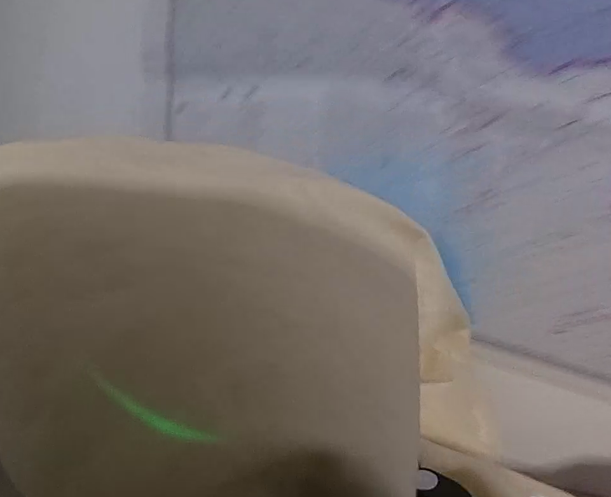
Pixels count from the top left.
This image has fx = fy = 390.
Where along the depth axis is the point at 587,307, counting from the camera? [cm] Roughly 18.2 centimetres from the viewpoint.
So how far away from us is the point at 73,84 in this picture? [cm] It's about 34.7 centimetres away.
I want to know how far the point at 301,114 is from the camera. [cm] Approximately 23.9 centimetres.
